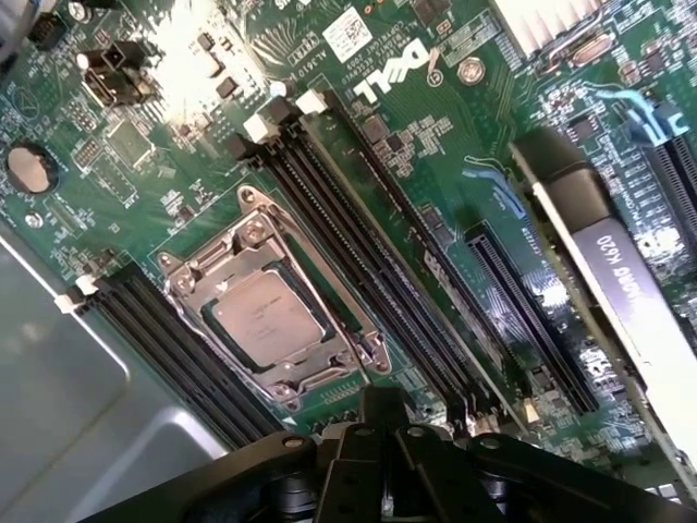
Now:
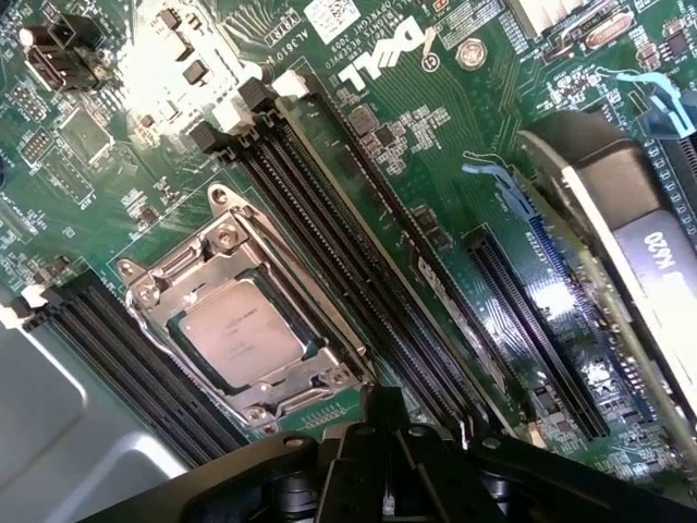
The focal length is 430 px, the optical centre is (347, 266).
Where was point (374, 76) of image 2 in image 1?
[384, 90]
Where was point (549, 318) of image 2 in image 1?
[543, 305]
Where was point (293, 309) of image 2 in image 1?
[313, 297]
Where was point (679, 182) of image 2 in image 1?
[659, 183]
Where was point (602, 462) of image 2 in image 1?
[594, 436]
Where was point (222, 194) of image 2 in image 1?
[250, 194]
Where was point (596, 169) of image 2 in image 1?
[559, 185]
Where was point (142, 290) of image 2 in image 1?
[179, 279]
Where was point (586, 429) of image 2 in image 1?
[577, 405]
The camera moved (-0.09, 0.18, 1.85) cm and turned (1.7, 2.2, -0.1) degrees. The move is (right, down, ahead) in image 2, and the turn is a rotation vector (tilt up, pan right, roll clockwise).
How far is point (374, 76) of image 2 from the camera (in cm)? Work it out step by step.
In image 1: (384, 90)
Lens distortion: small
Corrected for the turn = (384, 90) rotated by (-1.7, -2.2, 0.1) degrees = (367, 105)
Disparity in y = 105 - 76 = 29 px
Pixels from centre = 105 - 266 = -161 px
Depth = (focal length * move down - pixels from centre * move ahead) / disparity = (430 * 0.18 - (-161) * 1.85) / 29 = (77.4 - (-297.85)) / 29 = 375.25 / 29 = 12.9 cm
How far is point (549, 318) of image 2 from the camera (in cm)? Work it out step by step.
In image 1: (543, 305)
Lens distortion: small
Corrected for the turn = (543, 305) rotated by (-1.7, -2.2, 0.1) degrees = (524, 317)
Disparity in x = 524 - 549 = -25 px
Pixels from centre = 524 - 347 = 177 px
Depth = (focal length * move right - pixels from centre * move ahead) / disparity = (430 * (-0.09) - 177 * 1.85) / (-25) = (-38.7 - 327.45) / (-25) = -366.15 / (-25) = 14.6 cm
